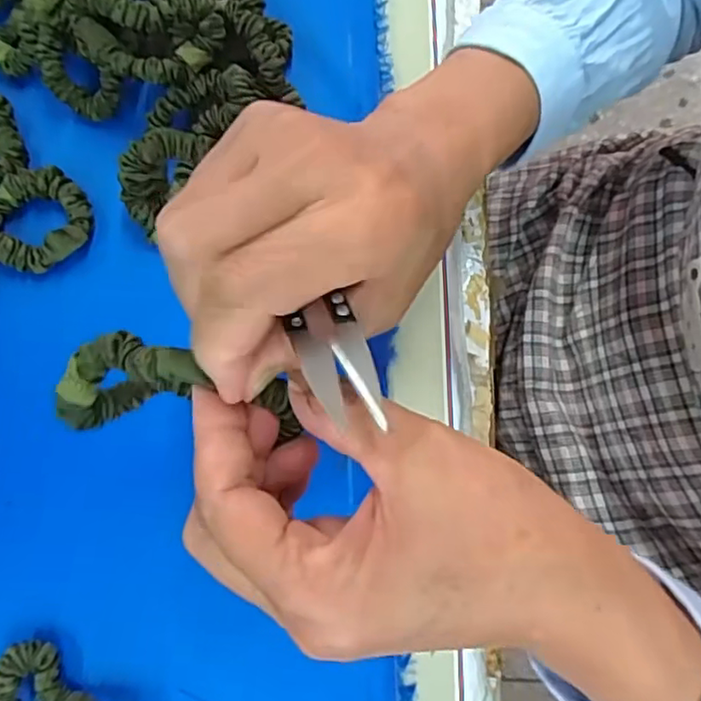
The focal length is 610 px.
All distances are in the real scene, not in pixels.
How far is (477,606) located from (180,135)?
25.0 centimetres

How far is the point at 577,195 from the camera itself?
42.7 centimetres

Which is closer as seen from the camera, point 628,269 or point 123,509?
point 123,509

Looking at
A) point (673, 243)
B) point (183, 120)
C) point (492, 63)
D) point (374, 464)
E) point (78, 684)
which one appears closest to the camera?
point (374, 464)

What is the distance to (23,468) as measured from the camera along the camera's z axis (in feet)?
1.011

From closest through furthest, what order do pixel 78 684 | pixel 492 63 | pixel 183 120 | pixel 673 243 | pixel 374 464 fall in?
pixel 374 464 → pixel 492 63 → pixel 78 684 → pixel 183 120 → pixel 673 243

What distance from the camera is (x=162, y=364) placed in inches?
7.72

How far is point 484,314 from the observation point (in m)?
0.329

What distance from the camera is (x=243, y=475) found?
0.597 ft

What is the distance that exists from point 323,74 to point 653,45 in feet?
0.560

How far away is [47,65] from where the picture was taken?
31.2 cm

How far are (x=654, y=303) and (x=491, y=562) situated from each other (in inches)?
9.75

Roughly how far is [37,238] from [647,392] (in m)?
0.357

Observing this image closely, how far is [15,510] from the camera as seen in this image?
0.304m

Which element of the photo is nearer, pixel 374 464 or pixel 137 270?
pixel 374 464

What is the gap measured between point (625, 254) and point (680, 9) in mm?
136

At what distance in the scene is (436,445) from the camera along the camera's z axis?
0.181 m

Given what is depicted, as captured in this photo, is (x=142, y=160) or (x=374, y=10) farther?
(x=374, y=10)

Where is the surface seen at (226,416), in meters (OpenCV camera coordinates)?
(-0.038, 0.020, 0.189)

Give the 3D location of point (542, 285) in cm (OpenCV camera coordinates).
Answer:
(12.8, -4.4, 41.1)

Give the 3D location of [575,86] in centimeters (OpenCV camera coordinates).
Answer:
(10.3, -12.2, 27.8)

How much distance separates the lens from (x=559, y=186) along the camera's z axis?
0.439 meters

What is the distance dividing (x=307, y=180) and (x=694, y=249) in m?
0.211
